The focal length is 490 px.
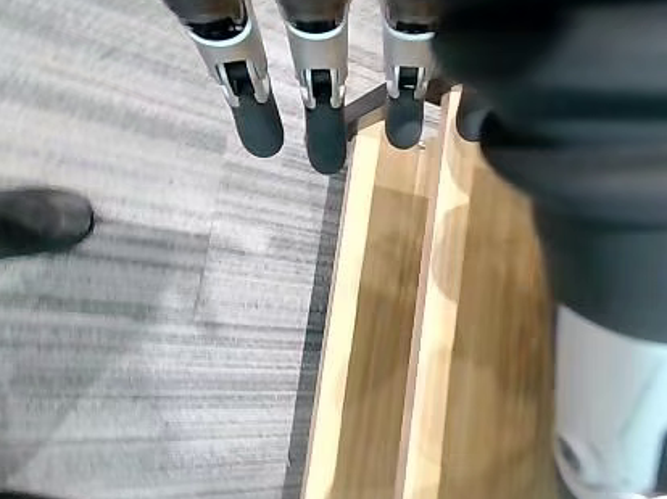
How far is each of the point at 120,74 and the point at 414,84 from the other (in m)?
0.478

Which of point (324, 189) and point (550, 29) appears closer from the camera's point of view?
point (550, 29)

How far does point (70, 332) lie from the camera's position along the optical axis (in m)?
0.523

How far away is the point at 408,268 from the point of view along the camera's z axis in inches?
22.36

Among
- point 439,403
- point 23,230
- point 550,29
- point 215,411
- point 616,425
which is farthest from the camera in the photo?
point 215,411

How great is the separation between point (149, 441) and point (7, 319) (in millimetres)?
192

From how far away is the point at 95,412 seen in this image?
534mm

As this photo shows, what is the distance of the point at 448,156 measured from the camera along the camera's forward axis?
1.225 feet

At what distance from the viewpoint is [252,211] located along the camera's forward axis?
0.598m

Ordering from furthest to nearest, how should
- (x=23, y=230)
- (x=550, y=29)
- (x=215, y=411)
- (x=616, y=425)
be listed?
(x=215, y=411) → (x=23, y=230) → (x=616, y=425) → (x=550, y=29)

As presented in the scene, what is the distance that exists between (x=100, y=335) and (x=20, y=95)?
10.09 inches

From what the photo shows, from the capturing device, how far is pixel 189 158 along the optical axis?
0.565m

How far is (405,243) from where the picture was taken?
56.7cm

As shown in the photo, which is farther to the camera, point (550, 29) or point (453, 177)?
point (453, 177)

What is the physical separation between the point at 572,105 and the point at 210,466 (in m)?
0.618

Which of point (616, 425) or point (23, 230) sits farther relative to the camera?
point (23, 230)

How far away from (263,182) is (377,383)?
27.6cm

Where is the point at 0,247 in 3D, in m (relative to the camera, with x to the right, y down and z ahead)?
(-0.311, -0.004, 0.477)

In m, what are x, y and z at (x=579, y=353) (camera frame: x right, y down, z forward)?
(0.033, 0.014, 0.064)

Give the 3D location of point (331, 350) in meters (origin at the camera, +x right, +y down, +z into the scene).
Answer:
(-0.002, 0.108, 0.537)

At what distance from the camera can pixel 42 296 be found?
0.513m

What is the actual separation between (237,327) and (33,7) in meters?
0.401

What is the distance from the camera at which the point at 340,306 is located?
1.772ft
